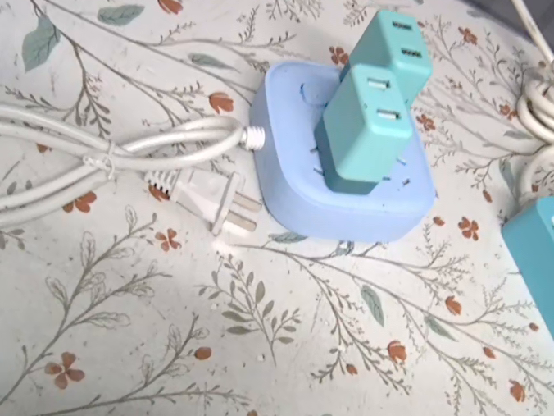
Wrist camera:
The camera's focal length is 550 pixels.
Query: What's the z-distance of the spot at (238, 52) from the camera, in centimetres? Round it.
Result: Approximately 36 centimetres.
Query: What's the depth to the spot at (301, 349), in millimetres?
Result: Approximately 263 millimetres.
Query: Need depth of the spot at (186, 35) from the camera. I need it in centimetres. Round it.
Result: Approximately 35 centimetres.
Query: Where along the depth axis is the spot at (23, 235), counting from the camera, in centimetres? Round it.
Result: Approximately 24 centimetres.
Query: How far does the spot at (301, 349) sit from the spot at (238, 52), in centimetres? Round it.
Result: Approximately 19 centimetres.
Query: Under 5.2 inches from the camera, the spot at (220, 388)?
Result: No.
